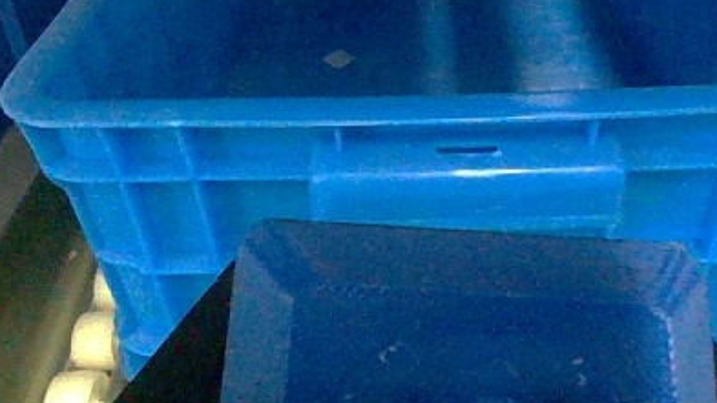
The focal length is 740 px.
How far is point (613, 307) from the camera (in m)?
0.06
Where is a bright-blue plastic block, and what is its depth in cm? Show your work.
Position in the image: (416, 371)
Edges: (225, 369), (712, 369)
Size in pixels = 712 - 225 = 487 px
Real size ≈ 4.3 cm
Distance = focal length * real size / size in pixels = 740 * 4.3 / 487 = 6.5 cm
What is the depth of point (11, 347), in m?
0.39
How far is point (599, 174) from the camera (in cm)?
23.5
